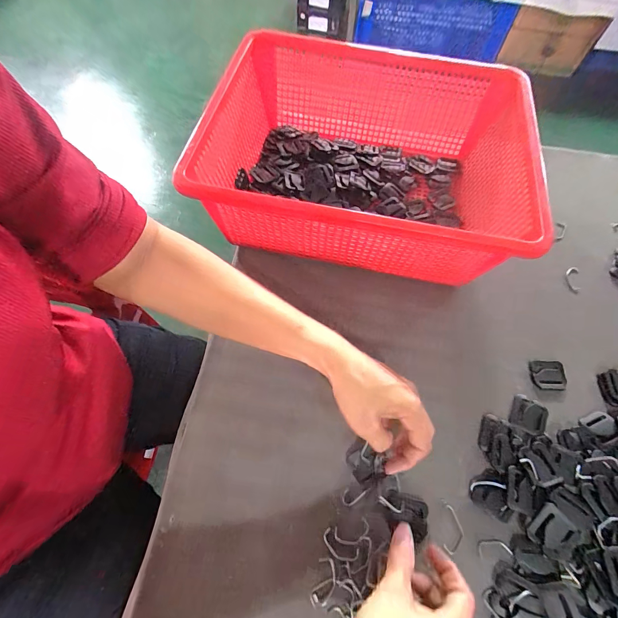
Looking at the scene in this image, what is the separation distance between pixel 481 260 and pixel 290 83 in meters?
0.382

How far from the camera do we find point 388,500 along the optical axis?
32.1 centimetres

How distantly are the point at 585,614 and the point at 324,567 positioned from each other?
0.226 meters

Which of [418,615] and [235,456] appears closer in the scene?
[418,615]

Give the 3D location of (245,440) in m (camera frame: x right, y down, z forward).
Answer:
(-0.066, 0.136, 0.344)

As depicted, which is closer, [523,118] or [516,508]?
[516,508]

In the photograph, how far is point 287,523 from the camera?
31.6 cm

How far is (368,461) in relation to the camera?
32.8 cm

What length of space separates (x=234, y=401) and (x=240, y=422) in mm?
23

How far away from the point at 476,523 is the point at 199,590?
26.1cm

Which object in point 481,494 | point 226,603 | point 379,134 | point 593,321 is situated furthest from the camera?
point 379,134

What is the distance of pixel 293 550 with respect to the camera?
307 millimetres

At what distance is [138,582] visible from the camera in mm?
290

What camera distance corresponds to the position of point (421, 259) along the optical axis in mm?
380

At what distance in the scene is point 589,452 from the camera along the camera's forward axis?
34.0 centimetres

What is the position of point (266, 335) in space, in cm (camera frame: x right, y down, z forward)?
(-3.8, 2.3, 29.5)

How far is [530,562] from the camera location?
30.1cm

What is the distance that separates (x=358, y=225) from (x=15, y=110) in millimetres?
248

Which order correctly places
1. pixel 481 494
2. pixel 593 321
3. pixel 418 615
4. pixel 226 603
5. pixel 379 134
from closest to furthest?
pixel 418 615
pixel 226 603
pixel 481 494
pixel 593 321
pixel 379 134

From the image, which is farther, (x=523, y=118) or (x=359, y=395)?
(x=523, y=118)

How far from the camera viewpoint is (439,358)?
0.390 m

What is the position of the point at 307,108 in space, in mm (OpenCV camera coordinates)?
(-2, -315, 521)

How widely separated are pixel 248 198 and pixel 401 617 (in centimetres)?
34.7
